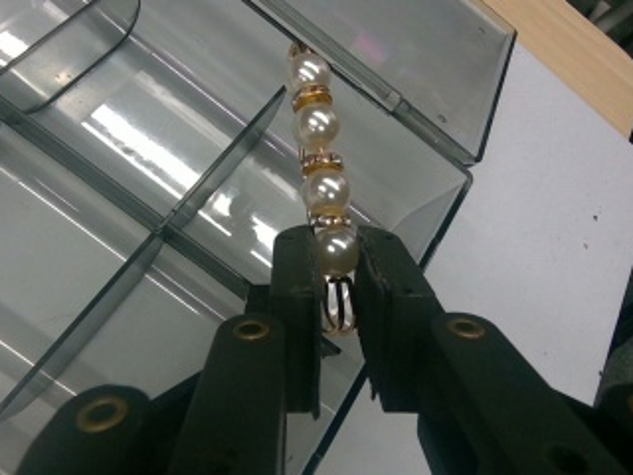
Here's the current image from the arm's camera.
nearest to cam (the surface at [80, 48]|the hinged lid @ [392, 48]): surface at [80, 48]
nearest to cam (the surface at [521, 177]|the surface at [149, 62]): surface at [149, 62]
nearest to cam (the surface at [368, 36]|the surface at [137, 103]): surface at [137, 103]
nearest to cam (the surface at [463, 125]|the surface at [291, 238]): surface at [291, 238]
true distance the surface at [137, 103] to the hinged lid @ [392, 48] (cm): 11
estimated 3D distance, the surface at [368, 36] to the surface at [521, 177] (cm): 9
